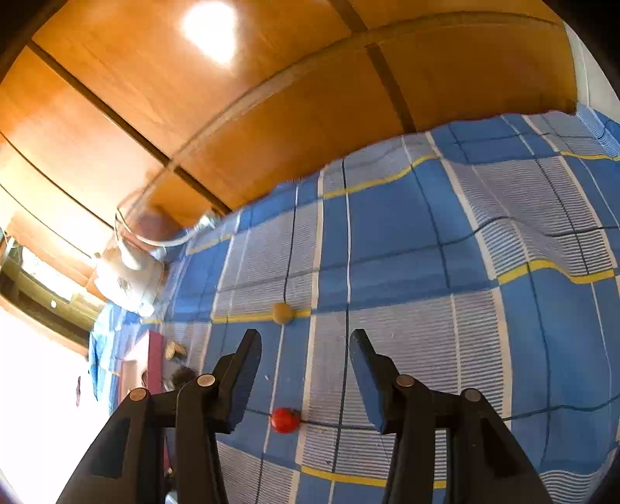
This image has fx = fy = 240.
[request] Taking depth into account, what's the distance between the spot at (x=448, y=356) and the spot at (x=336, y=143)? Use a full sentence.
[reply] The actual distance between the spot at (x=448, y=356) and the spot at (x=336, y=143) is close to 32.2 cm.
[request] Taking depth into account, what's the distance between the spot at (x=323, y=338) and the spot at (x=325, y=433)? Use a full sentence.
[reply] The actual distance between the spot at (x=323, y=338) and the spot at (x=325, y=433) is close to 9.0 cm.
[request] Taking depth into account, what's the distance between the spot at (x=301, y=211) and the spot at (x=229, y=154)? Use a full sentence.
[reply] The actual distance between the spot at (x=301, y=211) and the spot at (x=229, y=154) is close to 17.4 cm.
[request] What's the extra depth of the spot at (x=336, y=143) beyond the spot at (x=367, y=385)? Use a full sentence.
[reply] Measured from the camera, the spot at (x=336, y=143) sits behind the spot at (x=367, y=385) by 24.2 cm.
